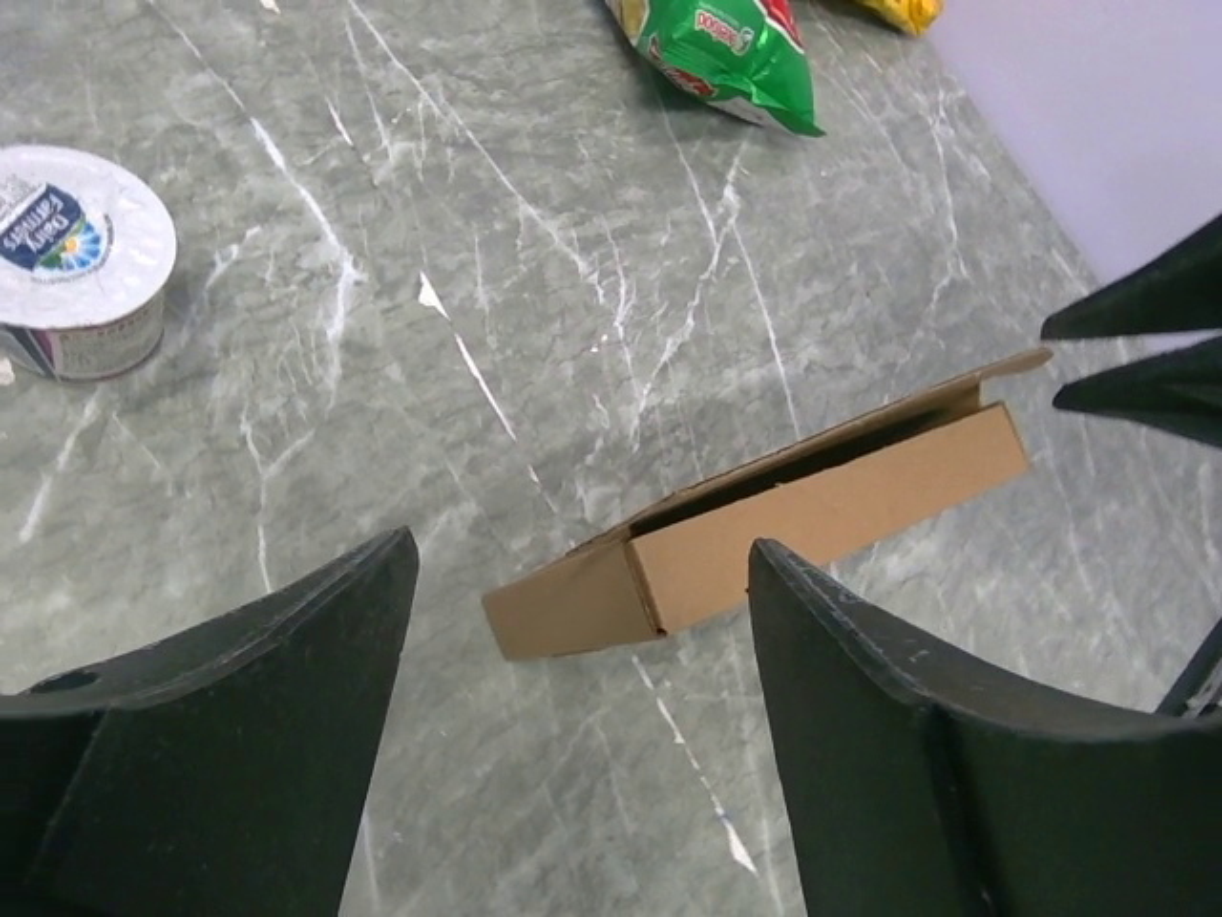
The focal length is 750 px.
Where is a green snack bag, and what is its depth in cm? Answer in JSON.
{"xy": [732, 52], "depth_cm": 45.0}
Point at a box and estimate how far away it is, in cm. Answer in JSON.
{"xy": [881, 472], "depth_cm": 27.2}
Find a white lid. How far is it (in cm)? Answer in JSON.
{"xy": [86, 230], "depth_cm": 25.5}
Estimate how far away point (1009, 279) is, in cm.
60.9
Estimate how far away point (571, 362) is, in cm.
39.7
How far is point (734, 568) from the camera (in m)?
0.231
